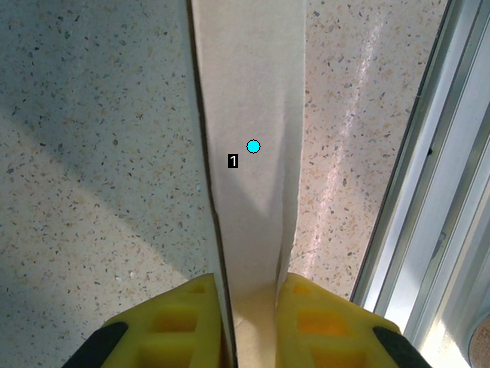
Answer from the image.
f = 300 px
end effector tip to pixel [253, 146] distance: 5.0 cm
